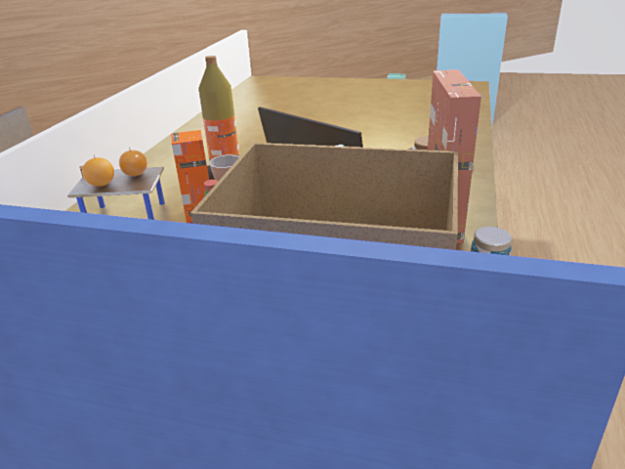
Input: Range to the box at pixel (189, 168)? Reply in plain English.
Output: 118.1 cm from the camera.
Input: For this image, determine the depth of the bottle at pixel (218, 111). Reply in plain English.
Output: That's 139.0 cm.
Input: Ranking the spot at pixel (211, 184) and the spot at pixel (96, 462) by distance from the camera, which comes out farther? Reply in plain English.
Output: The spot at pixel (211, 184) is more distant.
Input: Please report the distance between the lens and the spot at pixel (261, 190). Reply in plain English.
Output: I'd say 111.1 cm.
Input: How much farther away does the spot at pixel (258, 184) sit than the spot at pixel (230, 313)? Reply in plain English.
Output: Looks like 69.6 cm.
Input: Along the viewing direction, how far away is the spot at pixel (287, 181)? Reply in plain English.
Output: The spot at pixel (287, 181) sits about 108.5 cm away.
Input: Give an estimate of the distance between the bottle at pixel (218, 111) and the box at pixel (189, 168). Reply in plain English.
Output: Around 27.4 cm, point to point.
